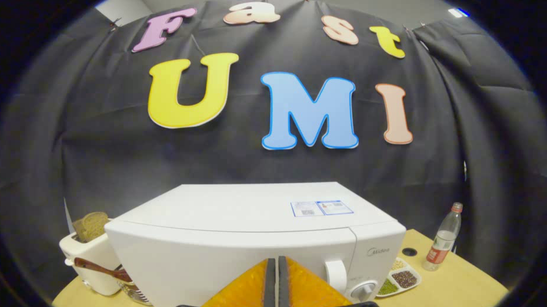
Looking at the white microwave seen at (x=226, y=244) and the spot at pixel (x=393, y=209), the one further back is the spot at pixel (x=393, y=209).
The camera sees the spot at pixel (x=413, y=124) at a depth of 27.0 inches.
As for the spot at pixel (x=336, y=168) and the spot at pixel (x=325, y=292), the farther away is the spot at pixel (x=336, y=168).
